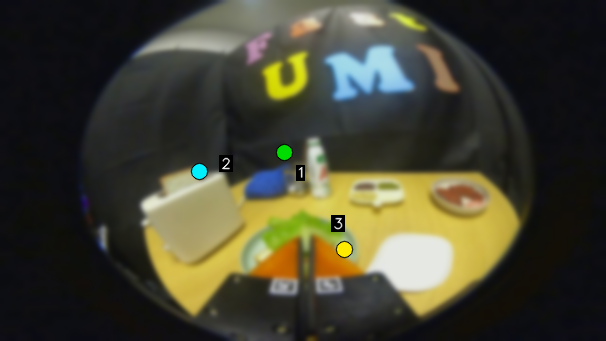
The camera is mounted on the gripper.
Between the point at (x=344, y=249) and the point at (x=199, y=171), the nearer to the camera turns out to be the point at (x=344, y=249).
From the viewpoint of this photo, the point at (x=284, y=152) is 85.2cm away.
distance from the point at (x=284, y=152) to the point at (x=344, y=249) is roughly 70.7cm
